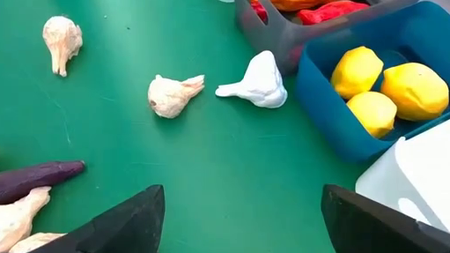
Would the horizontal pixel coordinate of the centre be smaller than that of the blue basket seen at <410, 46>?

yes

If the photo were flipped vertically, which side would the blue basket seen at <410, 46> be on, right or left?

right

